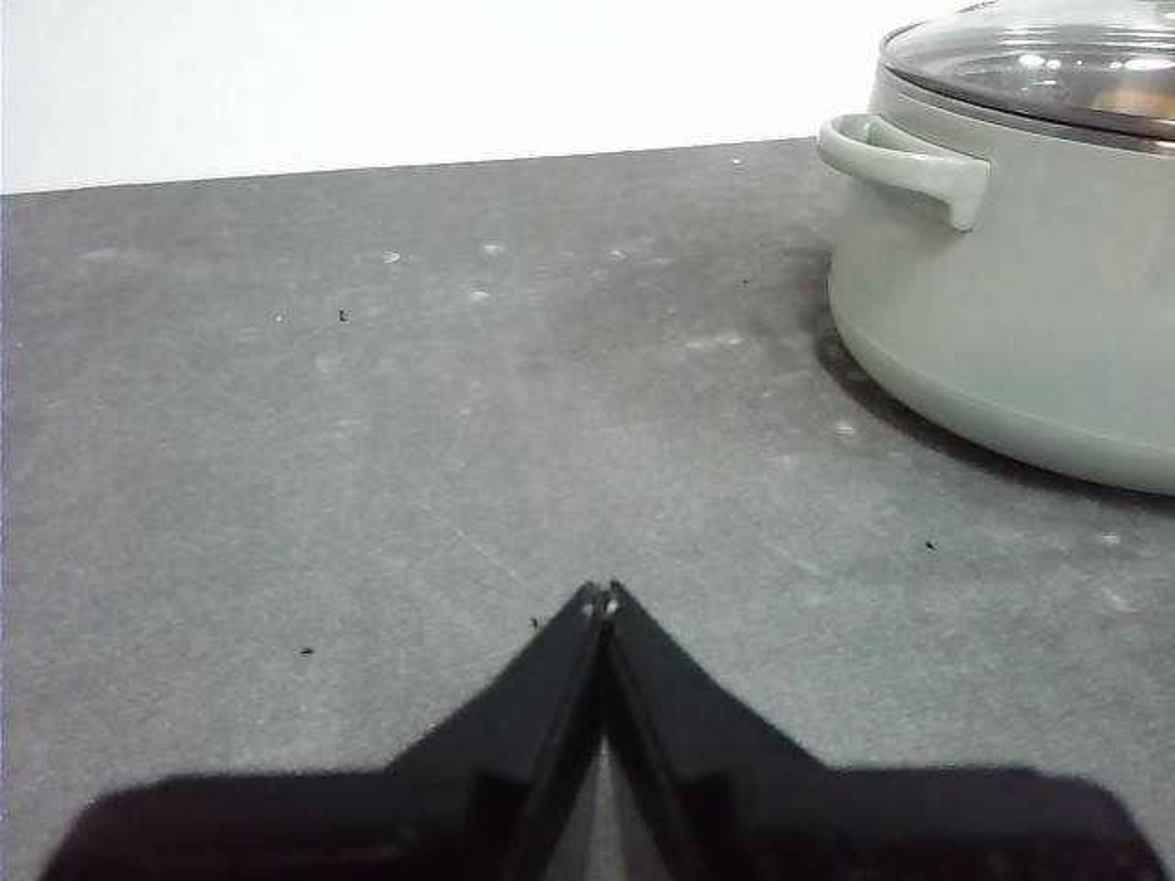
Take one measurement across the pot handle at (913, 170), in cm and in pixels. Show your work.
True size: about 6.2 cm
Edges: (819, 132), (982, 199)
Size in pixels = sqrt((982 - 819)^2 + (199 - 132)^2) = 176 px
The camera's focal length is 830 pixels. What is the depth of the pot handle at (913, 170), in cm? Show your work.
Distance = focal length * true size / size in pixels = 830 * 6.2 / 176 = 29.2 cm
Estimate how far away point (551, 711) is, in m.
0.089
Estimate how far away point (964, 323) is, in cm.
31.0
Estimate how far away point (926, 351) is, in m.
0.327
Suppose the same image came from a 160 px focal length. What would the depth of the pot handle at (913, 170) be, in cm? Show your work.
Distance = focal length * true size / size in pixels = 160 * 6.2 / 176 = 5.6 cm
